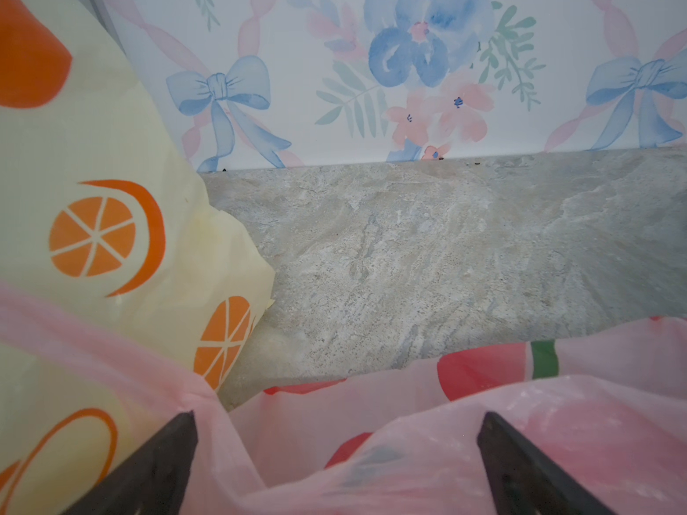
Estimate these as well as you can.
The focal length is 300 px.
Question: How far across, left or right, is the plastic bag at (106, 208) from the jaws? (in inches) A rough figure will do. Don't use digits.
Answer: four inches to the left

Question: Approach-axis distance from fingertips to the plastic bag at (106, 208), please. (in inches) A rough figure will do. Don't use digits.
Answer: two inches

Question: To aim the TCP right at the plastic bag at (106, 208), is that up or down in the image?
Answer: up

